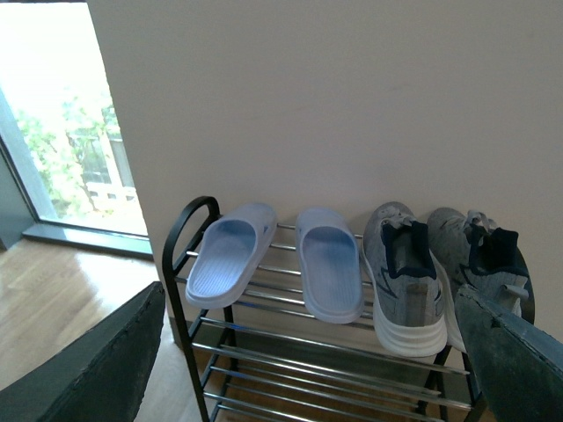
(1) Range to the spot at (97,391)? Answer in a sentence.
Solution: The spot at (97,391) sits 6.8 cm from the camera.
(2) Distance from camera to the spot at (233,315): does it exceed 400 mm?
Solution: yes
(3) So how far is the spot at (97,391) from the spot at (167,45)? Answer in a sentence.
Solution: The segment joining the spot at (97,391) and the spot at (167,45) has a length of 58.2 cm.
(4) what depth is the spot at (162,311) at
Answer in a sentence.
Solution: Measured from the camera, the spot at (162,311) is 9.6 cm away.
